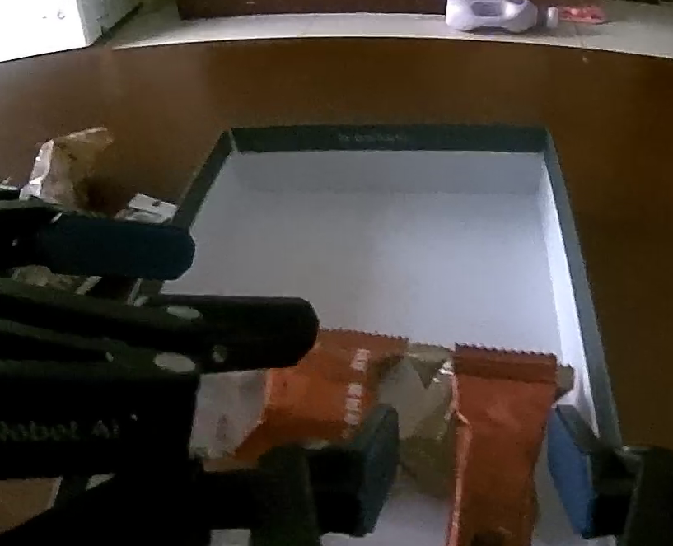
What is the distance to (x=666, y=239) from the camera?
283 millimetres

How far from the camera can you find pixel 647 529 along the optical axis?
0.067m

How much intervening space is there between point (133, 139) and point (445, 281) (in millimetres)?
255

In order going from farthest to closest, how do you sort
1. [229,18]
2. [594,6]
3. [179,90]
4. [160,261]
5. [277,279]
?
[229,18] → [594,6] → [179,90] → [277,279] → [160,261]

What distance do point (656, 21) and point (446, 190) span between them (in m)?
1.918

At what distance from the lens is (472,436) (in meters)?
0.167

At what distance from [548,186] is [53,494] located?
0.861 ft

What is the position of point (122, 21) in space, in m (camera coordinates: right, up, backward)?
(-0.836, 0.911, -2.048)

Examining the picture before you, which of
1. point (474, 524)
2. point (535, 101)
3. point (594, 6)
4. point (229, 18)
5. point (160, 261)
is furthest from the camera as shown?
point (229, 18)

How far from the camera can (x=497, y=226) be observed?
0.970ft

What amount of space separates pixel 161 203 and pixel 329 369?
0.174 meters

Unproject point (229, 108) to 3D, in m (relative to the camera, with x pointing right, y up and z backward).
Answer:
(-0.079, 0.116, -0.423)

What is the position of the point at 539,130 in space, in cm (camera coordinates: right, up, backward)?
(9.9, 7.1, -28.5)

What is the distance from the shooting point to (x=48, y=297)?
11.4 cm

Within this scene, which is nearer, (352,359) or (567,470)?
(567,470)

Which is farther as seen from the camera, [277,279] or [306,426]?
[277,279]

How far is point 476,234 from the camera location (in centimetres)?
29.3

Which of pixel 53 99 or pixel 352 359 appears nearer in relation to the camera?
pixel 352 359

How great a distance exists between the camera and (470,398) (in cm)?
17.4

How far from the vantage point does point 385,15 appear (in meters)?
1.796

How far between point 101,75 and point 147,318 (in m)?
0.462

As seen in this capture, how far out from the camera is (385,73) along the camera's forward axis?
438mm

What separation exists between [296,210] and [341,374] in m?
0.131
